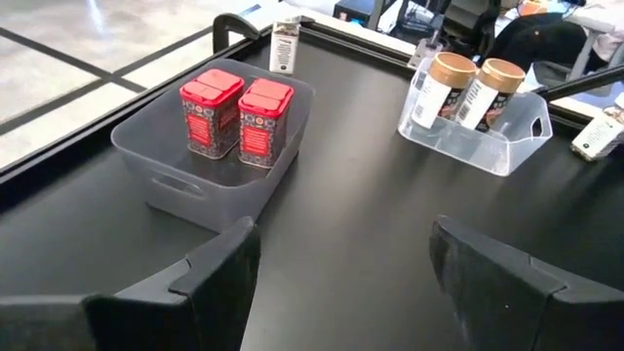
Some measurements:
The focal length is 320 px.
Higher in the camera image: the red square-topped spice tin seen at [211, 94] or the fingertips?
The red square-topped spice tin seen at [211, 94]

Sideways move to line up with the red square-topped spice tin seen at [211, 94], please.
Left 12.3 centimeters

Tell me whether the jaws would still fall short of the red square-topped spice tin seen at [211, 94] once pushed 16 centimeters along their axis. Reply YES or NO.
YES

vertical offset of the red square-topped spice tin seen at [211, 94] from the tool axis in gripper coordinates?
Up 2.5 centimeters

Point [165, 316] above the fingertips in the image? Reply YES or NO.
NO

